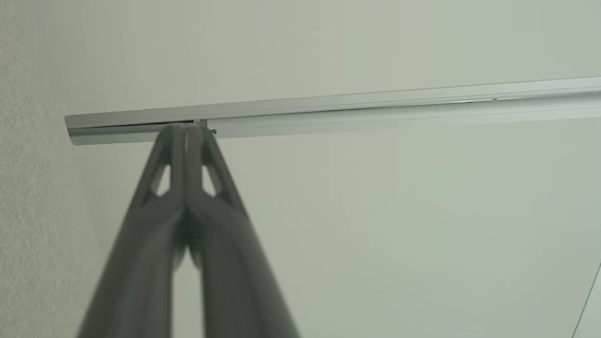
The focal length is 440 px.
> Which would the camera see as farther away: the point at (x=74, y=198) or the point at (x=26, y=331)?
the point at (x=74, y=198)
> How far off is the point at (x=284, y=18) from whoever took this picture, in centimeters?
66.1 cm
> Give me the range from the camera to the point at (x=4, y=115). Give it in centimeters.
25.8 cm
